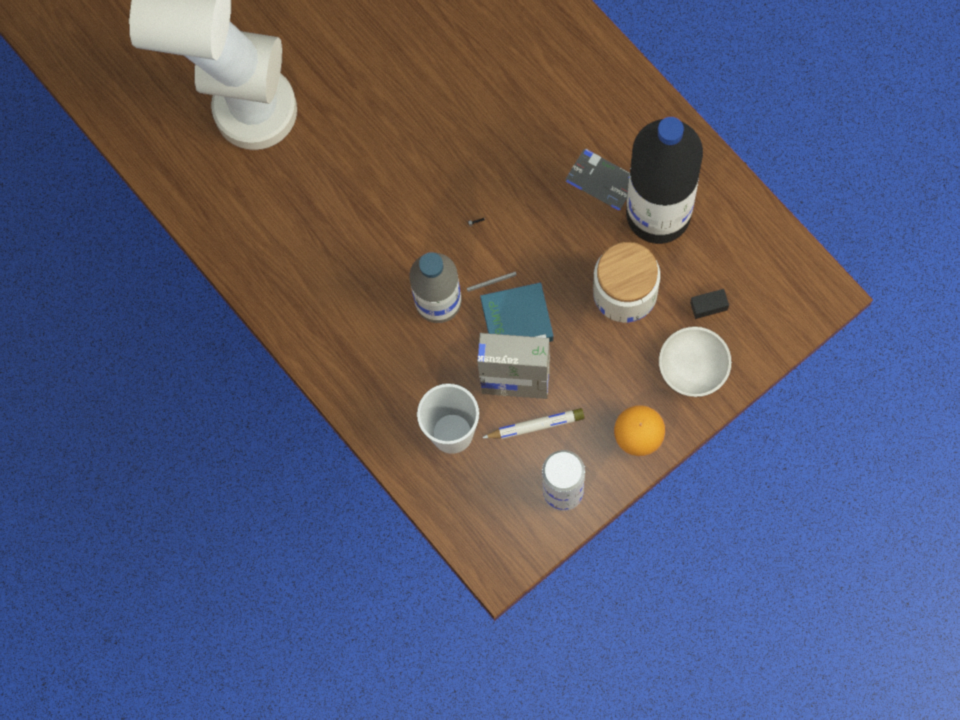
Query: How far is the bottle near (435, 287) from me, looking through this camera?
Options: 2.7 m | 19.3 m | 10.0 m | 5.1 m
Result: 2.7 m
Query: Guess how far the can near (563, 480) is from the lens.
Options: 5.5 m | 1.2 m | 2.6 m | 0.6 m
Result: 2.6 m
Query: From the camera's point of view, is the block near (709, 303) more than 6 m away?
Options: Yes | No
Result: No
Query: How far away from the viewer does the spot at (548, 325) sit?
Options: 1.3 m | 2.7 m
Result: 2.7 m
